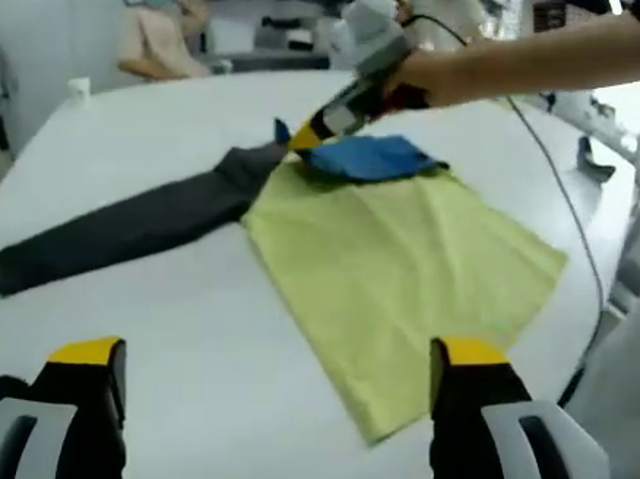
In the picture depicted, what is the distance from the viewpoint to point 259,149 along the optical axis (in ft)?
1.551

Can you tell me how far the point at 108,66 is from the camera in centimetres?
175.0

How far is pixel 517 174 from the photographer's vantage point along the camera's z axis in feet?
1.837

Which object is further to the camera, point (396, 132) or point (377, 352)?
point (396, 132)

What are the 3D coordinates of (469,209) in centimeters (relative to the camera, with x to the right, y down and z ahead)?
(22.1, -3.8, 41.8)

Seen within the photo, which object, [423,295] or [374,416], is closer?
[374,416]

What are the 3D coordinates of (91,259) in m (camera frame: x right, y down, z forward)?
(-0.235, 0.027, 0.259)

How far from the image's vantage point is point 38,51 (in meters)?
1.215

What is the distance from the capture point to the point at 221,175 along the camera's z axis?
0.405m

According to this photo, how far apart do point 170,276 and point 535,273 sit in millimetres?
417

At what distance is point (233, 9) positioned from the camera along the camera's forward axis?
2.082 metres

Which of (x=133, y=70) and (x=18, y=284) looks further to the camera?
(x=133, y=70)

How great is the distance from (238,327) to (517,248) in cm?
35.7

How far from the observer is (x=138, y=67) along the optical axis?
112.3 centimetres

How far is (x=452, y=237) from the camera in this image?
360mm

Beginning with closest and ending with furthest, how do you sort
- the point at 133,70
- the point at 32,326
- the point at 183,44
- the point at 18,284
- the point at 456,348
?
the point at 456,348, the point at 32,326, the point at 18,284, the point at 133,70, the point at 183,44

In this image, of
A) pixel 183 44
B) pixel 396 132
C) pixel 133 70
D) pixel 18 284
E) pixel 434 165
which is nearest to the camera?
pixel 18 284

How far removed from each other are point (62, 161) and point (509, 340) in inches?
27.80

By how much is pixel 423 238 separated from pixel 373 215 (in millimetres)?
67

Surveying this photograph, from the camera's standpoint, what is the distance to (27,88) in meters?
1.299

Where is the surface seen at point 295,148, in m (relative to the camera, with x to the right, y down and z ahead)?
(-0.028, -0.108, 0.357)

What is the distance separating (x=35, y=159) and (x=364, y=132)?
683mm

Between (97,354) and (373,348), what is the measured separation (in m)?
0.203
